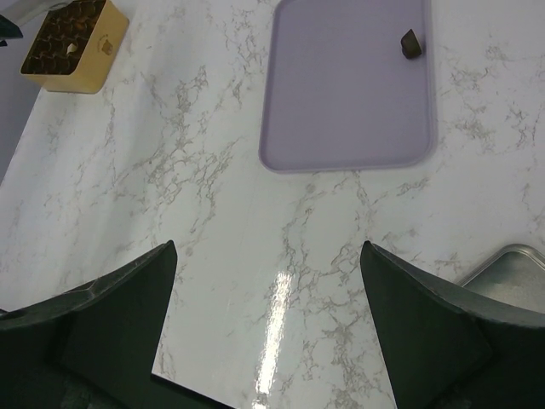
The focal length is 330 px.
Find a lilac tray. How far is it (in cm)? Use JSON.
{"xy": [341, 102], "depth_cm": 45.2}
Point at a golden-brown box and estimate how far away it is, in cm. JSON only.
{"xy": [75, 55], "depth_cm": 64.0}
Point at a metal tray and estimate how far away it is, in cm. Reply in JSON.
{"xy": [511, 268], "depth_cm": 32.8}
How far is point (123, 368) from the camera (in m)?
0.097
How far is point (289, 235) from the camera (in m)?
0.428
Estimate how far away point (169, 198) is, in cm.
51.7
